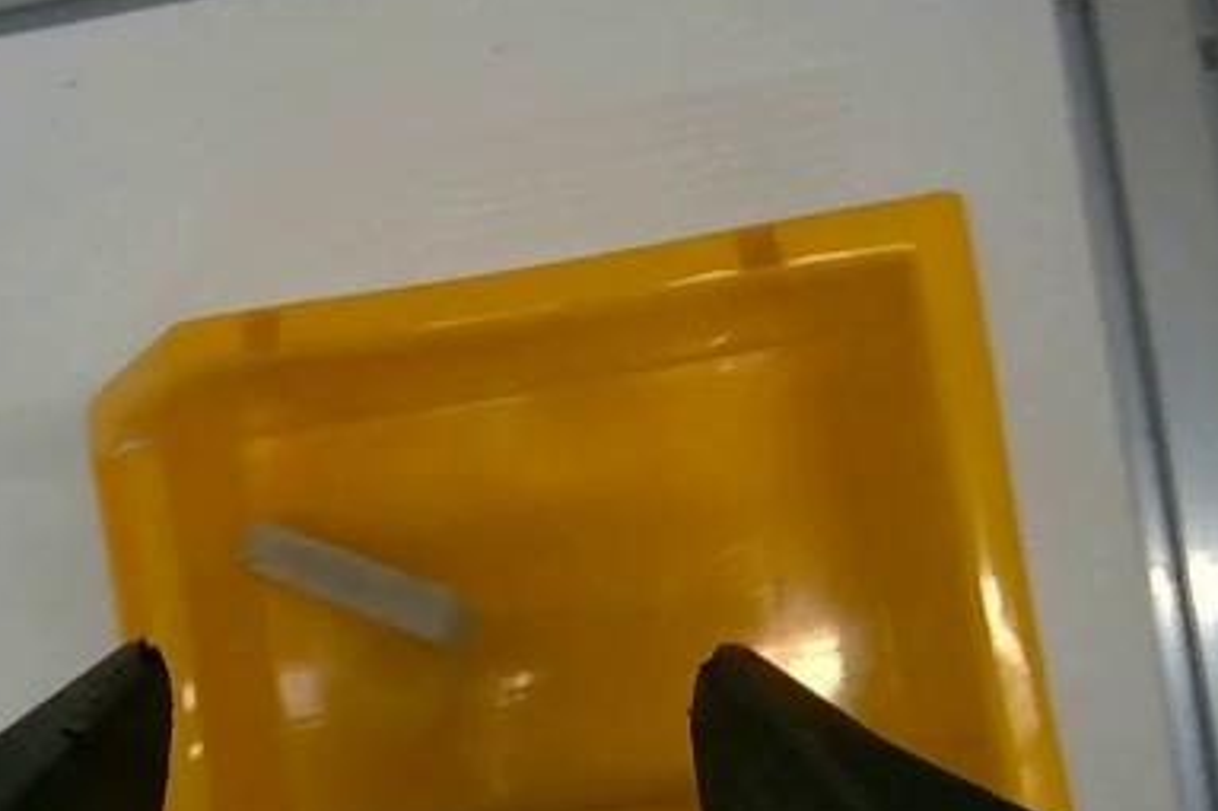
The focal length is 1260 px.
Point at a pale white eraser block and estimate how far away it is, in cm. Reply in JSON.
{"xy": [338, 577], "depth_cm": 29.1}
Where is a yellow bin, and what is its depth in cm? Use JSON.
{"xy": [663, 456], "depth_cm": 28.9}
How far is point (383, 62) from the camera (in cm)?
30.4
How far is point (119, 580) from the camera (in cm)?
26.6
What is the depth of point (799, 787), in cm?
10.7
